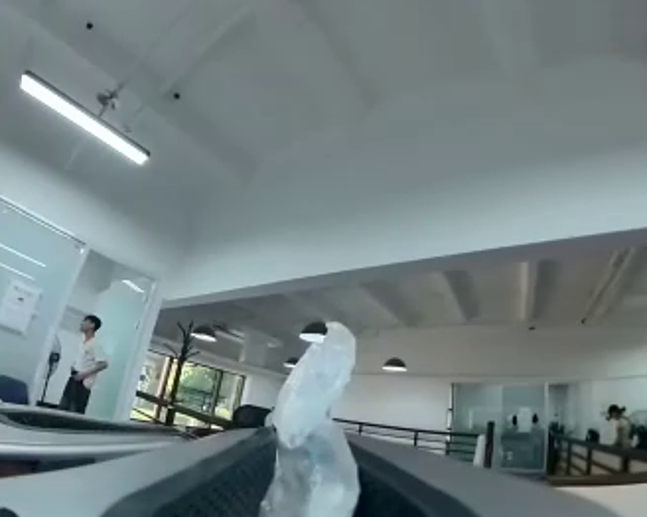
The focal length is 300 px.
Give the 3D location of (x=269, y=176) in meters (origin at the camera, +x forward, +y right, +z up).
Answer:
(3.237, -0.591, 0.917)

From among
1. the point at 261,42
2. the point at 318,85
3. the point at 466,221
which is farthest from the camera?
the point at 318,85

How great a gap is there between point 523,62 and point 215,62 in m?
2.558

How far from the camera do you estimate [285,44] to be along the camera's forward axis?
221.1cm

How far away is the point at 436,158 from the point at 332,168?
3.123ft

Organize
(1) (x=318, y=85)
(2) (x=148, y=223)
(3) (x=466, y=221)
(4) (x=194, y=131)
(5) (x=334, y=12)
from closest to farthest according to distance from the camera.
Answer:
(3) (x=466, y=221), (5) (x=334, y=12), (1) (x=318, y=85), (4) (x=194, y=131), (2) (x=148, y=223)

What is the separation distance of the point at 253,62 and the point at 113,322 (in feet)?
11.106

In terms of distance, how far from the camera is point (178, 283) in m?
3.415

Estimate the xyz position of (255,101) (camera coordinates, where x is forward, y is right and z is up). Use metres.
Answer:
(2.718, -0.637, 1.545)

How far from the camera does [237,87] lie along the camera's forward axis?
8.482ft

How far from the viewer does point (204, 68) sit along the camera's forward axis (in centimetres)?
240.2

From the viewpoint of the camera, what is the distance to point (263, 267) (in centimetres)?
259.6

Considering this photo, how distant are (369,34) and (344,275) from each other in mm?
1903

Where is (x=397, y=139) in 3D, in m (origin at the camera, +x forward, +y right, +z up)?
(2.402, 0.618, 0.991)

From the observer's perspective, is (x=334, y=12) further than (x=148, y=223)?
No

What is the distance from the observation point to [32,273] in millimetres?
2179

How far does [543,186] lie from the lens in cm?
156.5

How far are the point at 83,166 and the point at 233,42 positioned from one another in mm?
2245

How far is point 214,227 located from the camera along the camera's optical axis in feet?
11.464

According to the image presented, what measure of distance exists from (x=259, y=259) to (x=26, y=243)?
2.453 meters

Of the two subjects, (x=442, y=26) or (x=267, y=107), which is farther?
(x=267, y=107)

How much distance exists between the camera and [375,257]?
1.981 meters

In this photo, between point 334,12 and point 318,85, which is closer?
point 334,12
